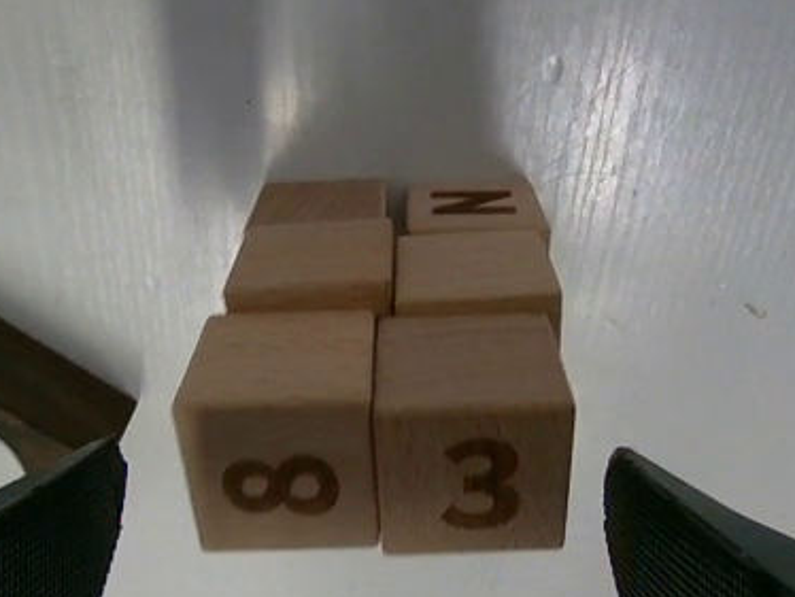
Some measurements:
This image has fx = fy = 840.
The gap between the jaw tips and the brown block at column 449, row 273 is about 0.037 meters.
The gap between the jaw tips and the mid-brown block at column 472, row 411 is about 0.034 meters.
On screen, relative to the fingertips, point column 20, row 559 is lower.
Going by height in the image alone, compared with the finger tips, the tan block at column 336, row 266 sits higher.
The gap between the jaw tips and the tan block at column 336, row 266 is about 0.035 meters.
